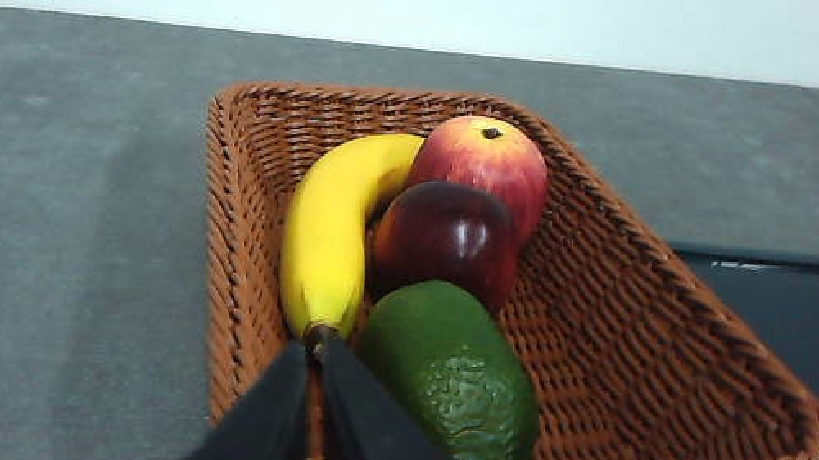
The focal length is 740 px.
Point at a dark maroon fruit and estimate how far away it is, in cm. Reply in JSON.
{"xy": [446, 241], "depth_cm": 31.0}
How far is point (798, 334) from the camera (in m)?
0.381
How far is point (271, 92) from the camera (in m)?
0.436
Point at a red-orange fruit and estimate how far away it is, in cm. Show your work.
Pixel: (484, 161)
Edge pixels: (428, 137), (545, 202)
Size in pixels = √((545 − 428)² + (202 − 137)²) = 134 px
Real size ≈ 6.5 cm
Depth = focal length × real size ÷ size in pixels = 740 × 6.5 ÷ 134 = 35.9 cm
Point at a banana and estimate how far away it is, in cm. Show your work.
Pixel: (334, 230)
Edge pixels: (287, 209), (365, 238)
Size in pixels = √((365 − 287)² + (238 − 209)²) = 83 px
Real size ≈ 3.9 cm
Depth = focal length × real size ÷ size in pixels = 740 × 3.9 ÷ 83 = 34.8 cm
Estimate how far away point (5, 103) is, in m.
0.523
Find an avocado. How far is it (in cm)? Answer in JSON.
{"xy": [451, 374], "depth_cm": 23.5}
